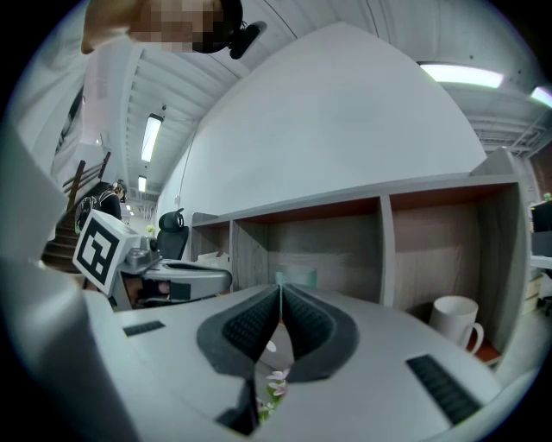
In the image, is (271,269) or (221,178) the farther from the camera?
(221,178)

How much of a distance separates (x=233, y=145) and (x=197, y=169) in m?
0.560

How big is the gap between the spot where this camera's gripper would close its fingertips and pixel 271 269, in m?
0.300

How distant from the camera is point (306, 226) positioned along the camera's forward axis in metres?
0.341

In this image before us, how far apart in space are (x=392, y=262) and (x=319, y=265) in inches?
7.76

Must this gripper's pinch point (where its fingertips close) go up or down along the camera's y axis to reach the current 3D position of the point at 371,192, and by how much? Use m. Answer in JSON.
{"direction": "up", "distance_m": 0.090}

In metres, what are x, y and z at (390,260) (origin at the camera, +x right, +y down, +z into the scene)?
(0.135, 0.048, 0.125)

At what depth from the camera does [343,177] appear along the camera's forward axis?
296 mm

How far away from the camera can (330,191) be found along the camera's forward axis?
12.30 inches

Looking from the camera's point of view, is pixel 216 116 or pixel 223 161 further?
pixel 216 116

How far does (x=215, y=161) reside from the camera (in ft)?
2.490

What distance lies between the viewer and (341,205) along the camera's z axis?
188 millimetres

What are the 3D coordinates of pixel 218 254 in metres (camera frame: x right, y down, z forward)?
(-0.232, 0.133, 0.473)

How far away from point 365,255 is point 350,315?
24.6 centimetres

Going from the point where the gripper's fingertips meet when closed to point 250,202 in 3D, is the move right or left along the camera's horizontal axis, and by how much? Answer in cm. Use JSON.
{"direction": "left", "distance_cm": 9.8}

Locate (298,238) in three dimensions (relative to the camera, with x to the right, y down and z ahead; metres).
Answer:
(0.056, 0.051, 0.349)

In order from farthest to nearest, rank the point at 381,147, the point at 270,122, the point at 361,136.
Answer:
the point at 270,122
the point at 361,136
the point at 381,147

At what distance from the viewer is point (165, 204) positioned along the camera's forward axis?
203.2 centimetres

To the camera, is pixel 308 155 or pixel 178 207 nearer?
pixel 308 155

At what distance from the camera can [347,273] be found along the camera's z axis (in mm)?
265

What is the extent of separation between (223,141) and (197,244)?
666mm

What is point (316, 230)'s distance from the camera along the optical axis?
32.3cm

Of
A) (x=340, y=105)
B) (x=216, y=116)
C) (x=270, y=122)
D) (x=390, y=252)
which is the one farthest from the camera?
(x=216, y=116)

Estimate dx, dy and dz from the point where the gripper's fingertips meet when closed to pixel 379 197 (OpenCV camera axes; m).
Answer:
(0.138, -0.083, 0.037)

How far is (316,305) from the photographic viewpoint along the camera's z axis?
70mm

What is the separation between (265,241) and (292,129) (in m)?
0.400

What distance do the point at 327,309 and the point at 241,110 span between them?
1021 millimetres
